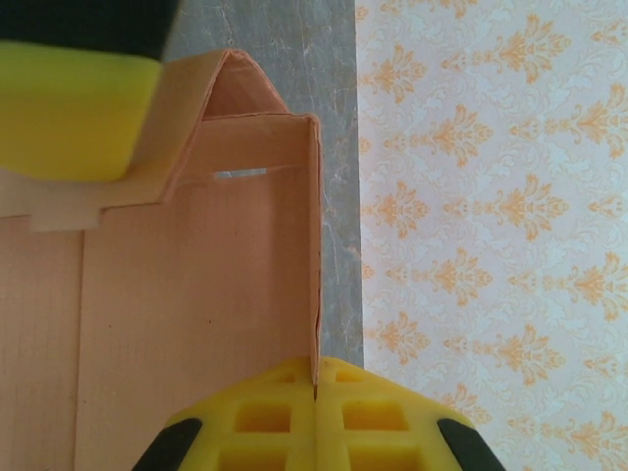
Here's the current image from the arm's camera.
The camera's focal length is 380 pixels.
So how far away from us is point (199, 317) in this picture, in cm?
Around 13.0 centimeters.
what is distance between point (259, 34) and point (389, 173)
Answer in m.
Around 0.208 meters, point to point.
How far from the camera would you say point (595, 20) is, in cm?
Point (595, 20) sits about 32.0 centimeters away.
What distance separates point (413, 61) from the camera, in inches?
Roughly 15.5 inches.
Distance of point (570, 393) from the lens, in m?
Roughly 0.351 meters.
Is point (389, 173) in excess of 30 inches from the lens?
No.
